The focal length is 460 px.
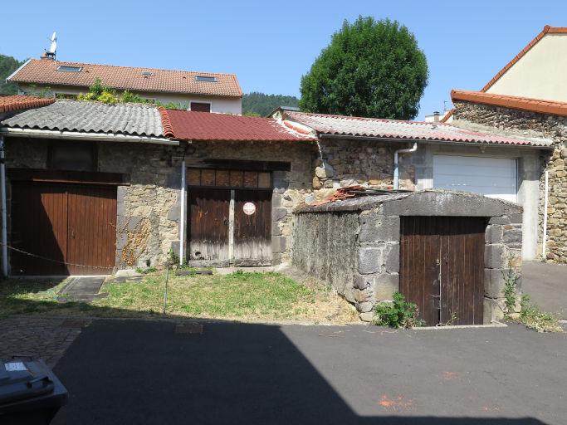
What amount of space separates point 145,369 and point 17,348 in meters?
1.51

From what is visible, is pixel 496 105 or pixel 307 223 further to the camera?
pixel 496 105

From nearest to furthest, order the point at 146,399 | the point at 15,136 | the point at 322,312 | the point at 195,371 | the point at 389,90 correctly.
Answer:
the point at 146,399, the point at 195,371, the point at 322,312, the point at 15,136, the point at 389,90

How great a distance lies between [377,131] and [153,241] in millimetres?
5889

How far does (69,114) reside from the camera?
10383mm

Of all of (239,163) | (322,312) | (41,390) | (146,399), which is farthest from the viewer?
(239,163)

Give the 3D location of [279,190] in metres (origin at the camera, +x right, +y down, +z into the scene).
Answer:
(-0.10, -0.50, 10.45)

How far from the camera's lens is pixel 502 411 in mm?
3865

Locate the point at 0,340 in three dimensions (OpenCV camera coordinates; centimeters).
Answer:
(-308, 139, 495)

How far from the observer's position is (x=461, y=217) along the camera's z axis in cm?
711

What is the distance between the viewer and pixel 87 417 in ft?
11.1

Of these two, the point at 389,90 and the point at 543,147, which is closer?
the point at 543,147

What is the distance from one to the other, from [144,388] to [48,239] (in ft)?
21.3

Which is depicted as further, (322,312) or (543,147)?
(543,147)

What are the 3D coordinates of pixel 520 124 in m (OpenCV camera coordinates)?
(6.36, -2.38, 12.24)

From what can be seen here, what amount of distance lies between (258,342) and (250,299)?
2073mm

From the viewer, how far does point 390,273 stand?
21.6 ft

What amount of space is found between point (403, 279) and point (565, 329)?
2577mm

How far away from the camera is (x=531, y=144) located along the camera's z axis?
36.3 feet

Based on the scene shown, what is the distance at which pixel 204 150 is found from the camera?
9961 millimetres

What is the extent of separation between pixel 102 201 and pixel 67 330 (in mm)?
4582

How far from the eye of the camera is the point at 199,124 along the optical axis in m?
11.1

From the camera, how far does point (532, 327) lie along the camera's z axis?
6734mm
